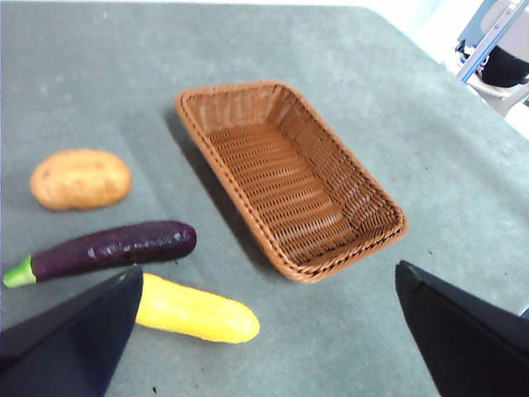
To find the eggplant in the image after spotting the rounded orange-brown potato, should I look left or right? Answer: right
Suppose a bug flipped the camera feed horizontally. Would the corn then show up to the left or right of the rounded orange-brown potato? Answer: left
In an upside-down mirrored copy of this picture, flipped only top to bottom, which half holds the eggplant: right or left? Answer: left
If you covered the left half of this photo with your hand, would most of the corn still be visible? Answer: no
